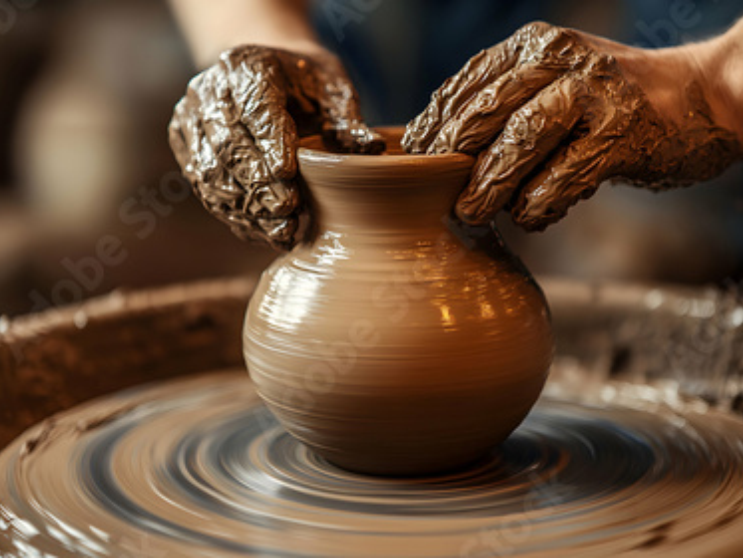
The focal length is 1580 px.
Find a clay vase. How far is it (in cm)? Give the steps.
Position in the image: (395, 321)
Opposite edges: (355, 158), (431, 473)
Size in the image = √((431 - 355)² + (473 - 158)²) = 324 px
Actual size ≈ 16.0 cm
Distance = focal length · actual size / size in the image = 1580 · 16.0 / 324 = 78.0 cm
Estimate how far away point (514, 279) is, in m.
0.805
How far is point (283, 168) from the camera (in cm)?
79.3
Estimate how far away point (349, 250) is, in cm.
79.0
